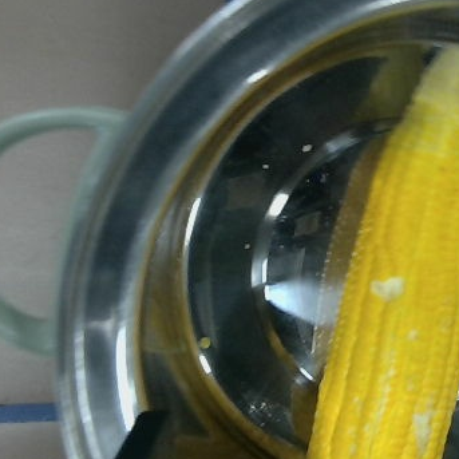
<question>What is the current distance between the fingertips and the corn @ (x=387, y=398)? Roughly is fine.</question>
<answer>6 cm in a straight line.</answer>
